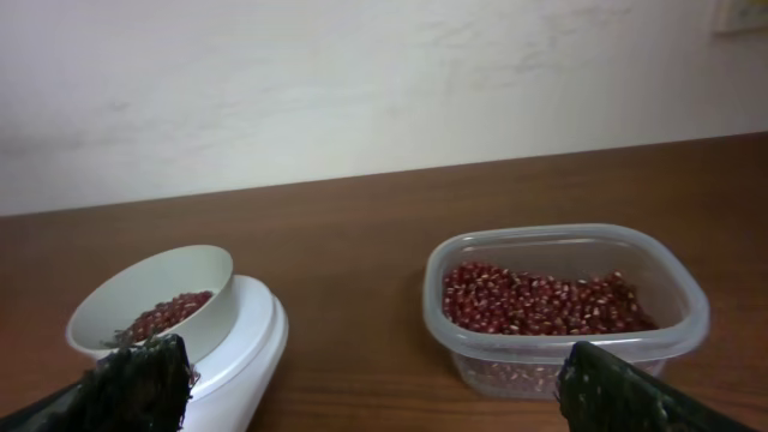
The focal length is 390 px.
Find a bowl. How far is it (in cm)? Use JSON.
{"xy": [508, 365], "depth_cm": 23.5}
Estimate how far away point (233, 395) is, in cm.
27.9
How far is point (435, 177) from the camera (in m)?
0.595
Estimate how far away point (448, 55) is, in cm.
54.2
